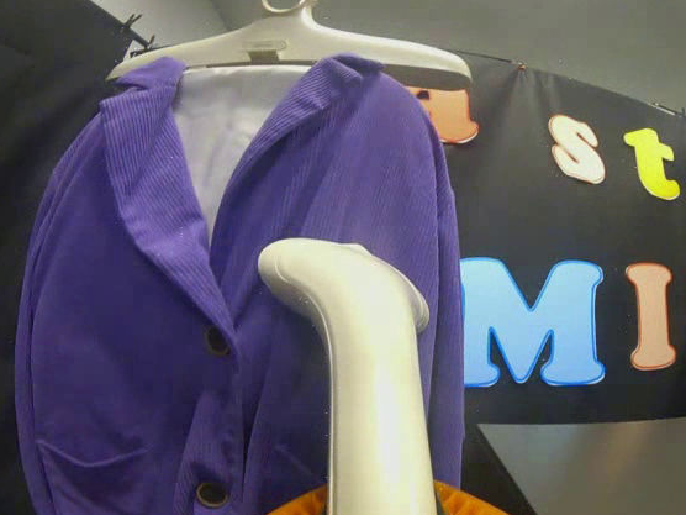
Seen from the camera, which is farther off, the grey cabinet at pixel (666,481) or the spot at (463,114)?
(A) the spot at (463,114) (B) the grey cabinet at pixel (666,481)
(A) the spot at (463,114)

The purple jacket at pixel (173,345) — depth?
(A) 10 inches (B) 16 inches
(A) 10 inches

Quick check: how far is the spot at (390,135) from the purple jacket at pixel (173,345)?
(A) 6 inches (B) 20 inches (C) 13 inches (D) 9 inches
(D) 9 inches

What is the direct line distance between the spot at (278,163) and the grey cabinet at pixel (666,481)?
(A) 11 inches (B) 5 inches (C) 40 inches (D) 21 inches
(D) 21 inches

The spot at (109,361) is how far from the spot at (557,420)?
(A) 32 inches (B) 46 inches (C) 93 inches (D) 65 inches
(A) 32 inches

